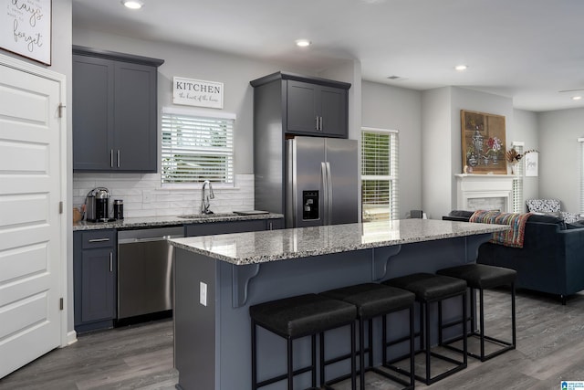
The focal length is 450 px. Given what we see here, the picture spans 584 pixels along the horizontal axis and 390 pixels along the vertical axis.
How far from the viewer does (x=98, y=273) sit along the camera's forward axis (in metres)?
3.75

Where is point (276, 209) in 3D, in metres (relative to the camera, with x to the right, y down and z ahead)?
(-0.18, 0.16, 5.02)

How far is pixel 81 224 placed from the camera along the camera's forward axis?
12.4 ft

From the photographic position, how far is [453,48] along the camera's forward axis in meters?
5.07

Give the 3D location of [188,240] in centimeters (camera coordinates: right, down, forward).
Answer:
(-60, 27, 262)

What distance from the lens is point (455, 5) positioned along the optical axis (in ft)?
12.5

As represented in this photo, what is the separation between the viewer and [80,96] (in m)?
3.88

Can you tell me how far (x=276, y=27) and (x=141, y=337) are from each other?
303cm

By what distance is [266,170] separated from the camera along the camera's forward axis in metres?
5.16

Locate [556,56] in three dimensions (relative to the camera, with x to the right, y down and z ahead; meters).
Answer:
(3.16, -1.66, 5.38)

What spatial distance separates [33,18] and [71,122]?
780 mm

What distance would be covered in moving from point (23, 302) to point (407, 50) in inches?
175

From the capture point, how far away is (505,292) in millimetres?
5082

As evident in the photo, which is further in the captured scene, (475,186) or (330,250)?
(475,186)

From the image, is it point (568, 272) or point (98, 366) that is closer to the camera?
point (98, 366)

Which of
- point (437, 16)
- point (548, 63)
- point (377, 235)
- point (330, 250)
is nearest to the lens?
point (330, 250)

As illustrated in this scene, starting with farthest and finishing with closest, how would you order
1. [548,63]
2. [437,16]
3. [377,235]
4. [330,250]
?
[548,63] → [437,16] → [377,235] → [330,250]

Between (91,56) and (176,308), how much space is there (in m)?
2.47

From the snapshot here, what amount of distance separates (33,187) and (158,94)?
1891 mm

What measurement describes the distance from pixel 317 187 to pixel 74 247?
2.51 metres

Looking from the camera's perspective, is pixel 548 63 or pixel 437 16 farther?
pixel 548 63

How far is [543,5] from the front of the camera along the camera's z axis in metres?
3.85

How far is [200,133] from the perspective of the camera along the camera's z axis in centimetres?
501
